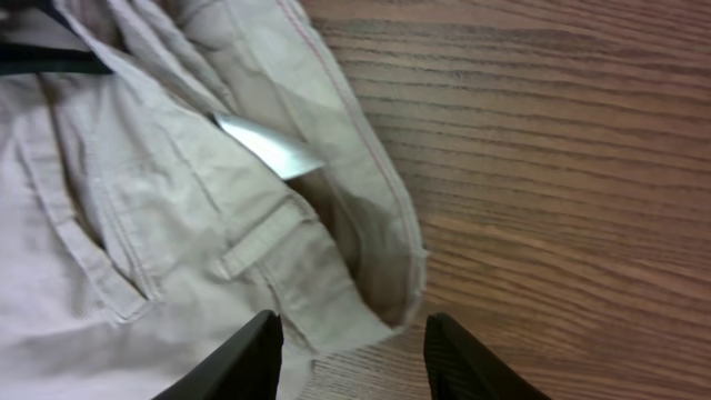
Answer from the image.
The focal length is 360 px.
Query: How far does the camera sit from the surface at (399, 338), in millimeters?
Result: I'd say 233 mm.
Query: the depth at the surface at (60, 366), in millimeters?
Result: It's roughly 240 mm from the lens.
Query: Under 400 mm from the camera, the surface at (490, 91)?
Result: yes
Query: Tell me the distance from the viewpoint to the surface at (74, 71). In millimeters, please.
Result: Maybe 194 mm.
Query: How far back is the surface at (341, 146) relative to the surface at (228, 349), as seen by the camera, in millimeters?
Result: The surface at (341, 146) is 141 mm farther back.
Query: What depth does the camera see the surface at (563, 361) at, in millimeters?
Result: It's 232 mm away.
Query: Please compute the straight-line distance between the surface at (490, 91) and the surface at (341, 146). In millimeters, please.
Result: 92 mm or so.
